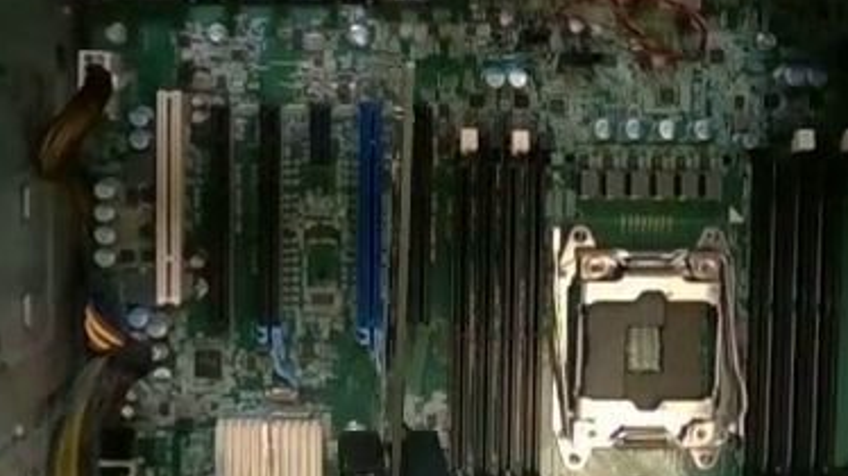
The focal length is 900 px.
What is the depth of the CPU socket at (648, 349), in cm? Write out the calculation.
Physical size ≈ 8.0 cm
Edge pixels: (648, 252), (648, 445)
Size in pixels = 445 − 252 = 193 px
Distance = focal length × physical size ÷ size in pixels = 900 × 8.0 ÷ 193 = 37.3 cm
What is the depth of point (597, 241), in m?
0.371
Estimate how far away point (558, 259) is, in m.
0.368
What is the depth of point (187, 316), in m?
0.372
